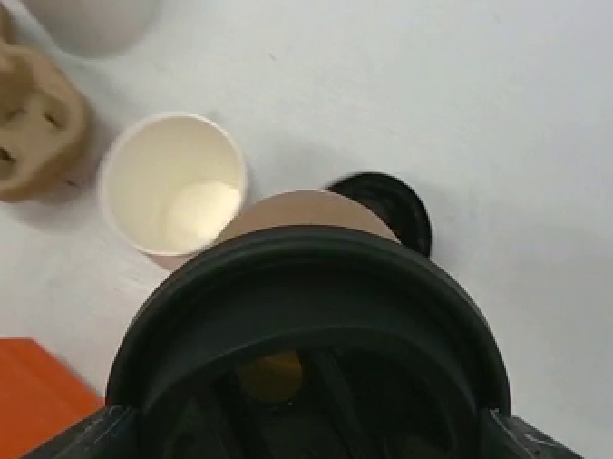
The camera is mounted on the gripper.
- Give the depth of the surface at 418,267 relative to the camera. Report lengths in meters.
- 0.141 meters
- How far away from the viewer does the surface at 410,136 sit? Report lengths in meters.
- 0.564 meters
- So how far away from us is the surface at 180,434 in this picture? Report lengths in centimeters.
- 14.4 centimeters
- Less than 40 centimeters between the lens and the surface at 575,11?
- no
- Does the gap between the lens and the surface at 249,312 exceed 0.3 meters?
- no
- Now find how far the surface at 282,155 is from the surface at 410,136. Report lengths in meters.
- 0.102 meters
